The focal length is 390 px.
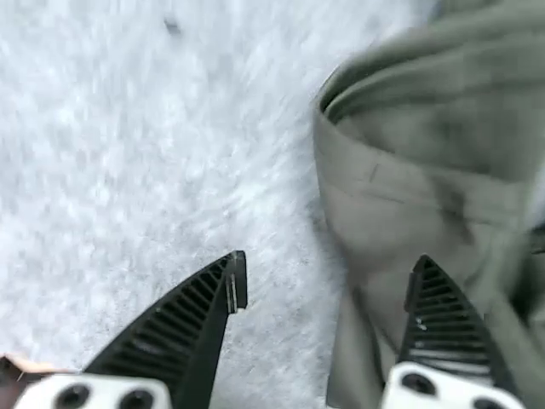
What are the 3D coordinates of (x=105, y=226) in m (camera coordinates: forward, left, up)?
(0.192, 0.078, -0.013)

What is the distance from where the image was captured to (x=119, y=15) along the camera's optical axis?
0.16 m

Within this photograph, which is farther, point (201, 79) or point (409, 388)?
point (201, 79)

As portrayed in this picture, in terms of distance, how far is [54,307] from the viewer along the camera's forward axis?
210mm

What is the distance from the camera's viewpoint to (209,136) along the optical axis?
6.95 inches

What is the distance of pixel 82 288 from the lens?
0.21 metres

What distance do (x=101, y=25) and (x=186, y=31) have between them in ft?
0.11

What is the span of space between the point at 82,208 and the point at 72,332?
0.08 meters

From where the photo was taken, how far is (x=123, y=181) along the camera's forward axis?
0.18 meters

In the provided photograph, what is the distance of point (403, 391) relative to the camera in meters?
0.07

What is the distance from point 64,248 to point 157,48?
11.0 centimetres

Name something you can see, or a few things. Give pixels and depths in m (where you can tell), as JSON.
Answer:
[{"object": "bare grey worktop", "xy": [128, 127], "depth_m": 0.173}, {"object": "crumpled olive shirt", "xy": [426, 145]}]

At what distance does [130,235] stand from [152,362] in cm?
12.1

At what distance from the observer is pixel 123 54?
161 millimetres

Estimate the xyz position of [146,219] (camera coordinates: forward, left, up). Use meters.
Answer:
(0.191, 0.058, -0.010)

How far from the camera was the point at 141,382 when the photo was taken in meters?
0.07
